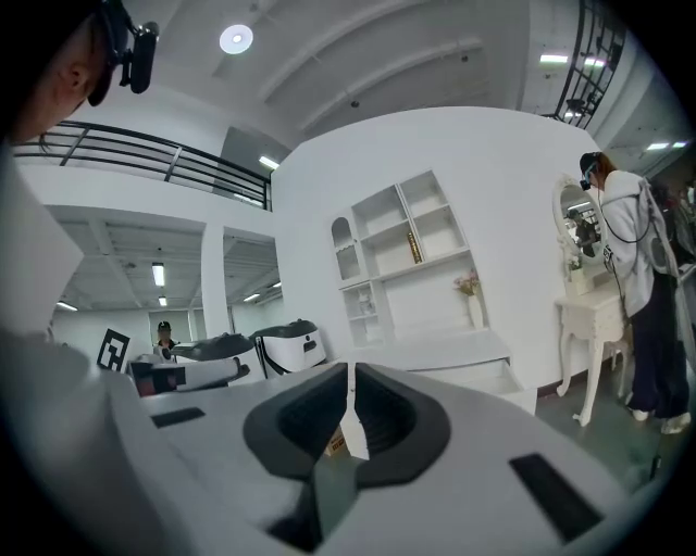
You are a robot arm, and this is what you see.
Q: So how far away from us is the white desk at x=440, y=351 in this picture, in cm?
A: 77.9 cm.
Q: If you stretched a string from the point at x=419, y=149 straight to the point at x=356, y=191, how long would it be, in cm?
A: 73.3 cm.
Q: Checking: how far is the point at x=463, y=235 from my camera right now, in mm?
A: 880 mm.
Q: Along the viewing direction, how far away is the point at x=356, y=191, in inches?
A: 60.5 in.
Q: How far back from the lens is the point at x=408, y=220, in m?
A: 1.069 m.
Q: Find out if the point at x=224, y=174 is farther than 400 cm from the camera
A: No.
